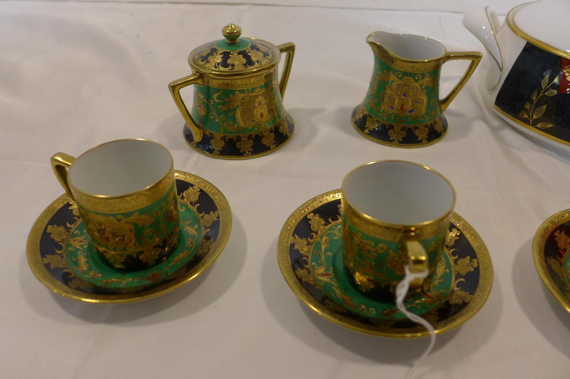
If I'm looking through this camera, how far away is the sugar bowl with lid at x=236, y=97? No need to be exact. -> 438 millimeters
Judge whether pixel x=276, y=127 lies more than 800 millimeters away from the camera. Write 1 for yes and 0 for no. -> 0
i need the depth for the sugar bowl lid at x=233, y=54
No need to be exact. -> 434 millimeters
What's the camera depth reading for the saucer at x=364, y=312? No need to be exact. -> 324 millimeters
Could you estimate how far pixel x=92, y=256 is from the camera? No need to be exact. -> 360 millimeters
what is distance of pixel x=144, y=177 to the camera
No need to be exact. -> 378 millimeters
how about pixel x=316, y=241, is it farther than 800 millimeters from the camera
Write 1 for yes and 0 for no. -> 0
